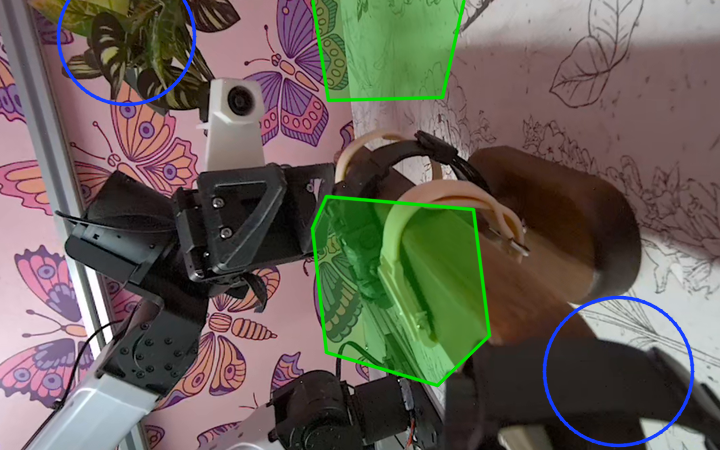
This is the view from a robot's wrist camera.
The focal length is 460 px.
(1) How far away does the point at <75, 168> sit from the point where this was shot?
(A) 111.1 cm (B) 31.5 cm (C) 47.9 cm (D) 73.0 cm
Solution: (D) 73.0 cm
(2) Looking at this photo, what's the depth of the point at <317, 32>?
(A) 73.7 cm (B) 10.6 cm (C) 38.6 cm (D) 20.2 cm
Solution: (A) 73.7 cm
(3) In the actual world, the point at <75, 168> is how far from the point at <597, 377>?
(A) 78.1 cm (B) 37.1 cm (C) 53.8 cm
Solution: (A) 78.1 cm
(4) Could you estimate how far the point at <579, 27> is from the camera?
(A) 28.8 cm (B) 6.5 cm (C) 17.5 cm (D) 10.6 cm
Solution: (C) 17.5 cm
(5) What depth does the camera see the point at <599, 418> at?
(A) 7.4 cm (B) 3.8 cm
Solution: (A) 7.4 cm
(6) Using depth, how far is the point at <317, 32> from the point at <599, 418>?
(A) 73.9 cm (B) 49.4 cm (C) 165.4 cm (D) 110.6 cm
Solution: (A) 73.9 cm
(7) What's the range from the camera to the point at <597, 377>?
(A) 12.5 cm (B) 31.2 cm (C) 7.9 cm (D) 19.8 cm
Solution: (C) 7.9 cm
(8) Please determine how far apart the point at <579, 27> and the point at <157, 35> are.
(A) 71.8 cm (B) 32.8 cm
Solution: (B) 32.8 cm
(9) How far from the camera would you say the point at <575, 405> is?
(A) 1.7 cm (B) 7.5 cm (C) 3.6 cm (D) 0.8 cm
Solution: (B) 7.5 cm
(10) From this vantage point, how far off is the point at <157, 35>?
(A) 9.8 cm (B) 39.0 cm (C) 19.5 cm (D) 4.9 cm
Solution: (B) 39.0 cm
